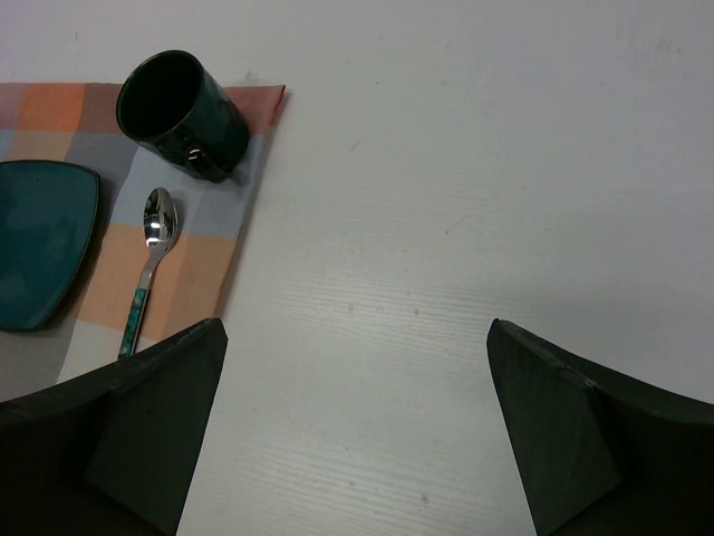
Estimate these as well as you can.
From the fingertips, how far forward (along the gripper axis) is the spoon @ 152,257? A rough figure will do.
Approximately 20 cm.
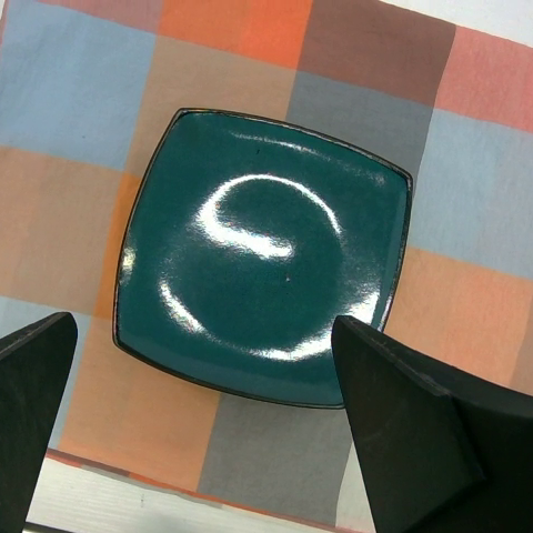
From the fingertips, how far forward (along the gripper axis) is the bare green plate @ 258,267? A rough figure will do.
Approximately 11 cm.
